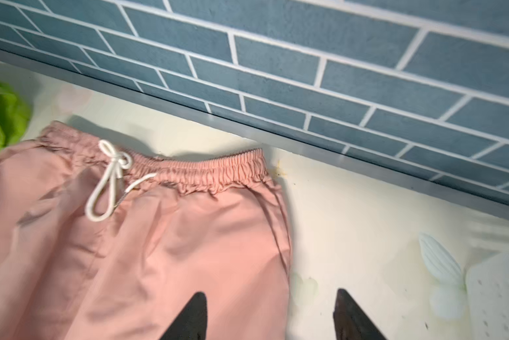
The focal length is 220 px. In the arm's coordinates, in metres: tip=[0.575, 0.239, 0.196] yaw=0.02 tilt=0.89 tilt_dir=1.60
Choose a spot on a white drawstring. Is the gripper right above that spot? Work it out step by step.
White drawstring: pixel (109, 180)
Where the gripper would land: (266, 287)
Gap right in the picture ≈ -0.203 m
Gap up in the picture ≈ 0.120 m
Picture right, in the arm's axes = (cos(yaw), sin(yaw)) = (cos(0.02), sin(0.02)) = (1.000, 0.020)
Picture up, in the arm's axes = (-sin(yaw), cos(yaw)) = (-0.020, 1.000)
Move = gap right * picture right + gap up * picture up = -0.203 * (1.000, 0.020) + 0.120 * (-0.020, 1.000) = (-0.205, 0.116) m
Goal = tip + move = (0.575, 0.239) + (-0.205, 0.116) = (0.370, 0.355) m
Distance to move = sqrt((-0.205)^2 + 0.116^2) = 0.236 m
Lined up (within 0.02 m)? 0.236 >= 0.02, so no
